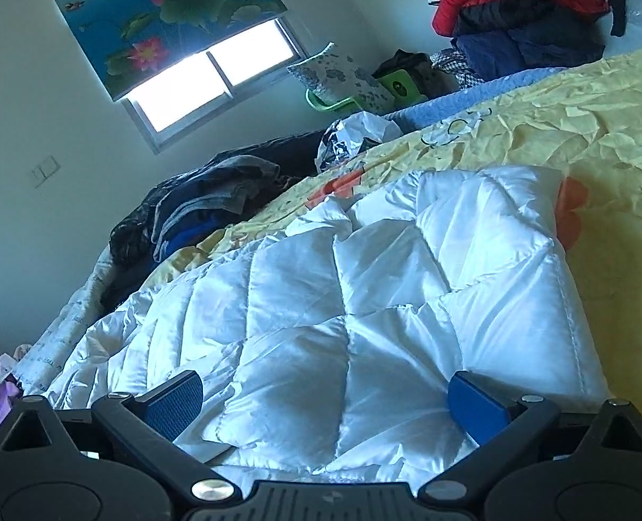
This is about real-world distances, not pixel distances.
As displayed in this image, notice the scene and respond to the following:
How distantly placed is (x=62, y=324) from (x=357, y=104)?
1.644m

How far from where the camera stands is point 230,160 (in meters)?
0.793

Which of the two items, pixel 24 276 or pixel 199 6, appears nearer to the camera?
pixel 24 276

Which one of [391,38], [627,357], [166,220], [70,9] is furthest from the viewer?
[391,38]

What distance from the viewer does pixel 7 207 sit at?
158.7 cm

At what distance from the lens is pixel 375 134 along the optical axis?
27.72 inches

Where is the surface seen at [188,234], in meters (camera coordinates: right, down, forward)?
(-0.244, -0.049, 0.704)

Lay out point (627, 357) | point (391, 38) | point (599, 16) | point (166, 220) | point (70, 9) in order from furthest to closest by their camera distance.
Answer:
point (391, 38) → point (70, 9) → point (599, 16) → point (166, 220) → point (627, 357)

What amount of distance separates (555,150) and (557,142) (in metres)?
0.017

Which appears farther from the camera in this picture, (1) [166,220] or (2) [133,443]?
(1) [166,220]

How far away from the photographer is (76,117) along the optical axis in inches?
67.96

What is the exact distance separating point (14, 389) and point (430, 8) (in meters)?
2.589

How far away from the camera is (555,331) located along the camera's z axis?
107 millimetres

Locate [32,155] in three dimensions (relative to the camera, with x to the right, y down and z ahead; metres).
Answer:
(-1.512, -0.573, 1.632)

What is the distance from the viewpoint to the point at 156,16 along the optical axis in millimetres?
1837

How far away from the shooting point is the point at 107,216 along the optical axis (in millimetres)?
1861

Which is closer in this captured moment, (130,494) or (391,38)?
(130,494)

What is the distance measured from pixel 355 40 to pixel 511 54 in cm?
165.3

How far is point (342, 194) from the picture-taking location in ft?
1.593

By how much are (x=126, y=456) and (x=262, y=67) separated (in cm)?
248.7

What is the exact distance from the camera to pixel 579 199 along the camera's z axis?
0.198 m

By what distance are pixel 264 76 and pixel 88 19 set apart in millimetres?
1142

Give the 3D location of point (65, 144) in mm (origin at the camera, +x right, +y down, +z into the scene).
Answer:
(-1344, -628, 1715)
